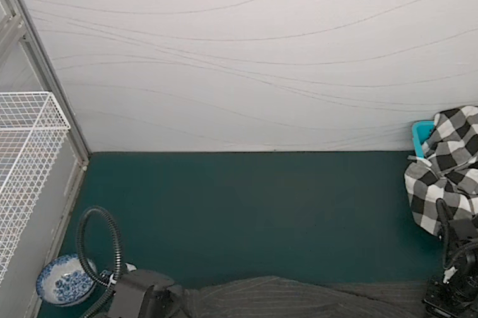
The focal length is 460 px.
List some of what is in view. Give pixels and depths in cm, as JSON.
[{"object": "teal plastic basket", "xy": [421, 131], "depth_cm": 116.8}]
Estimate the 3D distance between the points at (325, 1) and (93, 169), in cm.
74.5
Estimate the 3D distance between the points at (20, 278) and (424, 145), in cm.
96.2
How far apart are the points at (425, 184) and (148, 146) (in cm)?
71.7
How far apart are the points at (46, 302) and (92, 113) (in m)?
0.49
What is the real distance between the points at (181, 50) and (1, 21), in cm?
35.8
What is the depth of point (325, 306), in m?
0.93
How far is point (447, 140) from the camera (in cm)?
114.3
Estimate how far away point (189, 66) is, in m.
1.07
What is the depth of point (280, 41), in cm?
101.9
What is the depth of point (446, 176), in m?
1.07
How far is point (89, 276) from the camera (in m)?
0.64
